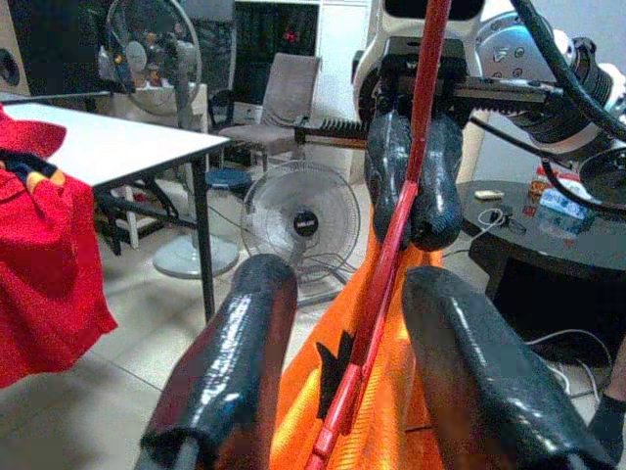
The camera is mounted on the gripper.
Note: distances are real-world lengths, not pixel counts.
> Distance, pixel (x=475, y=73) to pixel (x=262, y=452)? Roughly is fine. Tell me briefly.
It comes to 19cm.
> How much greater is the camera distance to pixel (x=67, y=259) than to pixel (x=526, y=77)? Roughly is fine. Tell me briefly.
Depth difference is 36cm.
> Which is further off, pixel (x=141, y=365) or pixel (x=475, y=73)? Tell me briefly.
That's pixel (x=141, y=365).
